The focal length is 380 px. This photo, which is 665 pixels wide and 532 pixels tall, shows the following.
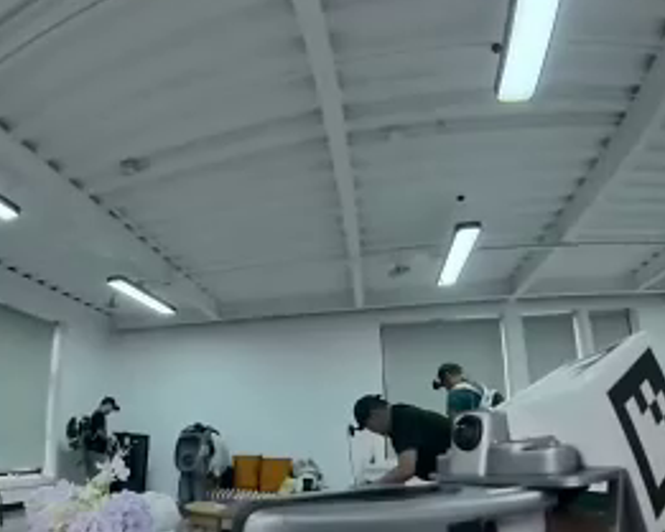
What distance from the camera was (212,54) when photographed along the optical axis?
1.854m

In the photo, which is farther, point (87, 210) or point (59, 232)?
point (59, 232)

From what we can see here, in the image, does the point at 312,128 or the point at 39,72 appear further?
the point at 312,128

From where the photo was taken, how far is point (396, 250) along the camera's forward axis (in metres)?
4.005

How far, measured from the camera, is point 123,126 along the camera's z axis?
6.970 ft

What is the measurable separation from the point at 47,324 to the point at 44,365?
0.537 meters

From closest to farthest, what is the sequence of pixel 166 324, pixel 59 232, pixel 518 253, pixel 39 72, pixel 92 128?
pixel 39 72 → pixel 92 128 → pixel 59 232 → pixel 518 253 → pixel 166 324

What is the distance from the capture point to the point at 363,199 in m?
3.205

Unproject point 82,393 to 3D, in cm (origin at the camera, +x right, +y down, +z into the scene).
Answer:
(-308.6, 155.1, 394.8)

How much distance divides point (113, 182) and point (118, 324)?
9.350 feet

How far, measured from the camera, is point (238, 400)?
453.6cm

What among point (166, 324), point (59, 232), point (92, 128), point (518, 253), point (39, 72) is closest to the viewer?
point (39, 72)

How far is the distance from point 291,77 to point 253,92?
226 mm

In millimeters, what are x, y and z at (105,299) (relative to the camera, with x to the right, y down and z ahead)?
(-3026, 360, 4605)

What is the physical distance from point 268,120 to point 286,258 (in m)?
1.899

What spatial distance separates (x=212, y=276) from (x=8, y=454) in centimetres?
323.1

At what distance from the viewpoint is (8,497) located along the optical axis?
8.699ft

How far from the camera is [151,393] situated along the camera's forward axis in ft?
14.578

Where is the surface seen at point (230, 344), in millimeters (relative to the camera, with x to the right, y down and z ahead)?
(-1280, 1004, 4785)

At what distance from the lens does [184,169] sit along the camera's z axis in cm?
260.4

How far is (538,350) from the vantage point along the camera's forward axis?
482.3 cm

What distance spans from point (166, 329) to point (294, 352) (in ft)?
5.749

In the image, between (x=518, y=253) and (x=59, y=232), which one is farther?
(x=518, y=253)
